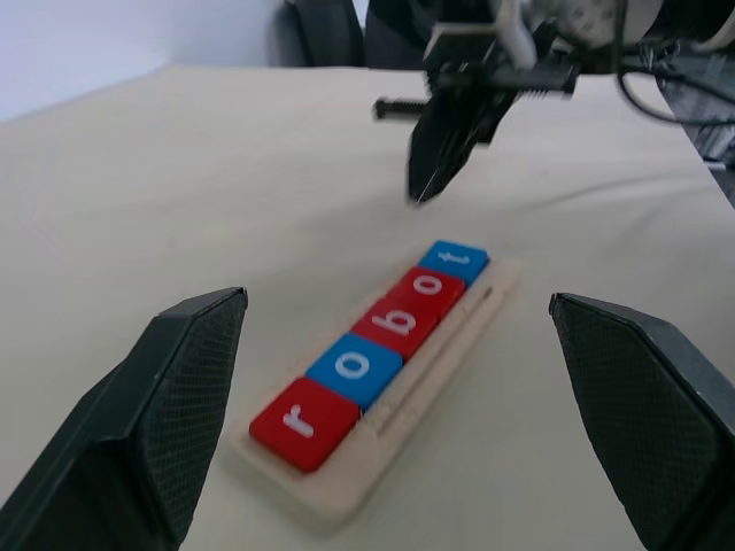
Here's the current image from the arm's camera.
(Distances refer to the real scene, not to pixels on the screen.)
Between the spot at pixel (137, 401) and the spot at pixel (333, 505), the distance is twelve centimetres.
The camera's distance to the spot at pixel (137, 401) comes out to six centimetres.
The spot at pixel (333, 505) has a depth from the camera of sixteen centimetres.
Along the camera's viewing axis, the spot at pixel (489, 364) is twenty-two centimetres out.
